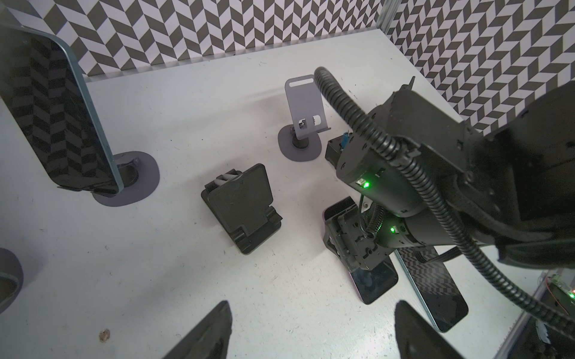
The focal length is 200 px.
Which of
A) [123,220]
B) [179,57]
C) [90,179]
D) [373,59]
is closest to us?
[90,179]

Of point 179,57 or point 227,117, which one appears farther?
point 179,57

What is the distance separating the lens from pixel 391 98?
4.94 inches

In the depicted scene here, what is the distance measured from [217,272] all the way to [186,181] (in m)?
0.14

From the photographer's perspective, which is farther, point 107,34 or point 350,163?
point 107,34

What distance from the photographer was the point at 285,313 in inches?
10.76

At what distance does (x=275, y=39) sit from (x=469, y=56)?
1.642 ft

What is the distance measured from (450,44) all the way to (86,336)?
0.89m

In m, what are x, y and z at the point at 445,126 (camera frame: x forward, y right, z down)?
(0.128, 0.086, -0.042)

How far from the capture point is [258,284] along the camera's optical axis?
0.28 m

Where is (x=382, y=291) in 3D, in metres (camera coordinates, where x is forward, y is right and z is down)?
(0.310, 0.110, 0.135)

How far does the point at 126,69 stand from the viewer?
15.14 inches

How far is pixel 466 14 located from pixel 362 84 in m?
0.30

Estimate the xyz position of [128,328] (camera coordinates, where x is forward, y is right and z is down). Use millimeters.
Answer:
(233, -212, 144)

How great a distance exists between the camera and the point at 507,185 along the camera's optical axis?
12.7 centimetres

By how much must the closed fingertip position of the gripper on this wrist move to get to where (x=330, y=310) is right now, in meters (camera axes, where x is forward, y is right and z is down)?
(0.193, 0.029, 0.100)

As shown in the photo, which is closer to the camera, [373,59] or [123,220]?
[123,220]

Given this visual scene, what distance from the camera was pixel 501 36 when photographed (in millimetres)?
465

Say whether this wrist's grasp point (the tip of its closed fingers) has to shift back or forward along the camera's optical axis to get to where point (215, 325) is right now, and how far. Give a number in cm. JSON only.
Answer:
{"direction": "back", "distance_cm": 1.9}

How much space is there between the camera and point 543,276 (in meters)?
0.39

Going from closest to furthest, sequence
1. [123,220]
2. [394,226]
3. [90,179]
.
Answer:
[394,226], [90,179], [123,220]

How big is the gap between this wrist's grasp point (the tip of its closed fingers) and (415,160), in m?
0.10

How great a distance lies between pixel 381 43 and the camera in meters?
0.59

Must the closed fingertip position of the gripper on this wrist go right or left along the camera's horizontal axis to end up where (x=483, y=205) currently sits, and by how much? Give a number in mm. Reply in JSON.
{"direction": "right", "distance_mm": 103}

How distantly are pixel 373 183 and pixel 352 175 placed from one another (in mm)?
15

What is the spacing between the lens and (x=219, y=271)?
0.903 ft

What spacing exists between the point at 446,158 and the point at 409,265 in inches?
10.54
